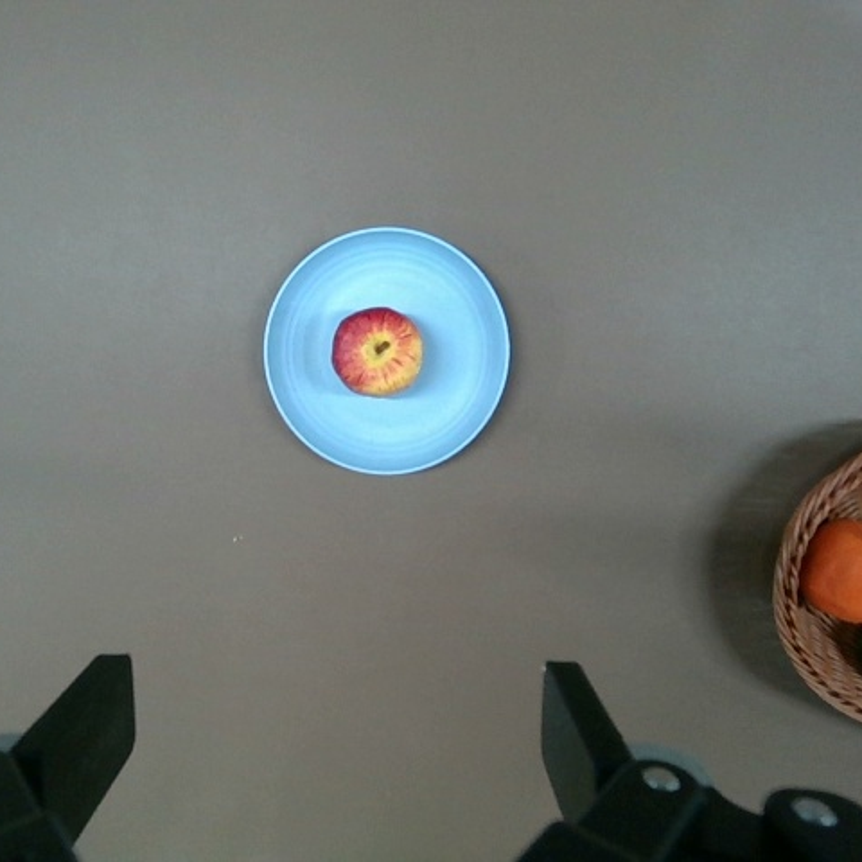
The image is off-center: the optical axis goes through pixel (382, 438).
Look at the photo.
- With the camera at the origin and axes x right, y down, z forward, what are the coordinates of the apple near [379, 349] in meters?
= (-0.002, -0.067, 0.522)
